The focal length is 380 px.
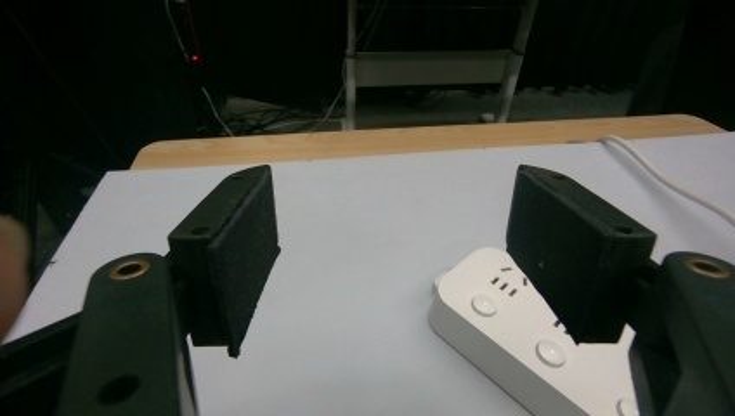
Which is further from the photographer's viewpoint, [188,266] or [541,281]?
[541,281]

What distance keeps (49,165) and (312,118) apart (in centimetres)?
119.9

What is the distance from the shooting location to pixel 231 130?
1995 millimetres

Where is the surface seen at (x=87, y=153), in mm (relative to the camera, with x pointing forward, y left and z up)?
(1266, 950, 187)

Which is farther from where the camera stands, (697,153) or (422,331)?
(697,153)

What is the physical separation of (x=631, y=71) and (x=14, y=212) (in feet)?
11.333

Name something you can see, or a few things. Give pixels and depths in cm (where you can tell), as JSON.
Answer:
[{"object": "cord", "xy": [664, 179]}, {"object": "power strip", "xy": [522, 338], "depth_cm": 21.0}]

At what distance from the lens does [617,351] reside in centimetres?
20.5

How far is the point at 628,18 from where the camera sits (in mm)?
2446

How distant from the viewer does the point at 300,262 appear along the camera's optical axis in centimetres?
29.2

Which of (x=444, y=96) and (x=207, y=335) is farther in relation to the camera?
(x=444, y=96)

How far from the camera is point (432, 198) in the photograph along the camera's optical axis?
0.364 meters

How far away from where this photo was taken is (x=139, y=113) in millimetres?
1343

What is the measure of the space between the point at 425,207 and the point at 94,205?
0.302 metres

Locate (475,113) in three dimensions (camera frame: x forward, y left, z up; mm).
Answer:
(2273, -654, 574)

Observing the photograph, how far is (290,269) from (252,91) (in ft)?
6.316

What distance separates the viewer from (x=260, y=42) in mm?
1840

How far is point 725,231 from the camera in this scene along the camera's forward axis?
1.116 ft
